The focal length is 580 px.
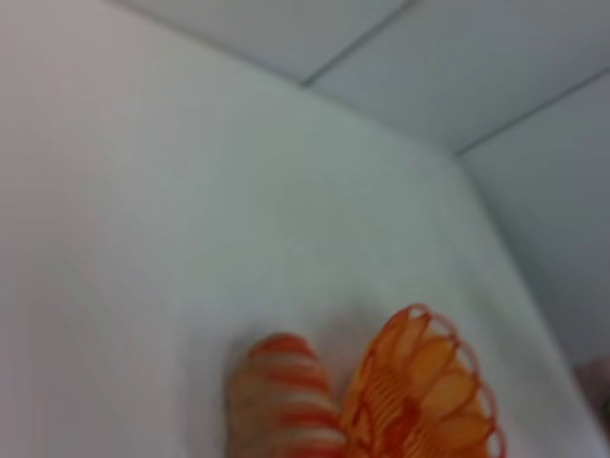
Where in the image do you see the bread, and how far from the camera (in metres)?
[281, 402], 0.280 metres

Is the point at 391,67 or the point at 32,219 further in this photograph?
the point at 391,67

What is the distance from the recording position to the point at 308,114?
548 millimetres

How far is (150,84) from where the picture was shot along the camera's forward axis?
0.381 metres

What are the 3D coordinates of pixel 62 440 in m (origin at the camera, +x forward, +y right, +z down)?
(0.231, -0.093, 0.082)

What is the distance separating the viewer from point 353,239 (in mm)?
499

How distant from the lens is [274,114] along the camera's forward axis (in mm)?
496

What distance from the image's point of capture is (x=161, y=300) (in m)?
0.303

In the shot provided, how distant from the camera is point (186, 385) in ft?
0.951

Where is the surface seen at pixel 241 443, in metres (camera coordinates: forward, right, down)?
(0.280, -0.027, 0.101)

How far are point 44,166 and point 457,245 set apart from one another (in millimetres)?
520

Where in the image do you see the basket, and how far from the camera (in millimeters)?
(424, 402), 405 millimeters

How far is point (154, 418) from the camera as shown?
0.268 metres

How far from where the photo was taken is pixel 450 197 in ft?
2.502

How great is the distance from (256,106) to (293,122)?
0.046 m

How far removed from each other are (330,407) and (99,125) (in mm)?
199

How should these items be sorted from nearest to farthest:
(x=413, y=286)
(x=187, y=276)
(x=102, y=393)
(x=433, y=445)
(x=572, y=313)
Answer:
(x=102, y=393) → (x=187, y=276) → (x=433, y=445) → (x=413, y=286) → (x=572, y=313)

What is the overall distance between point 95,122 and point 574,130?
2.313 feet

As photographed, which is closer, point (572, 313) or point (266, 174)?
point (266, 174)
